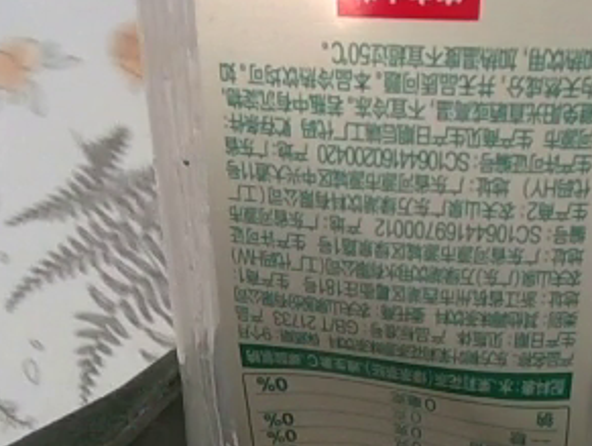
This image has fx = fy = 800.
A straight line from the white label at pixel 418,273 to pixel 438,408 would be 17 millimetres long.
The depth of pixel 129,29 is 272 millimetres.
The range from the camera to the white label at pixel 418,273 is 81 millimetres.
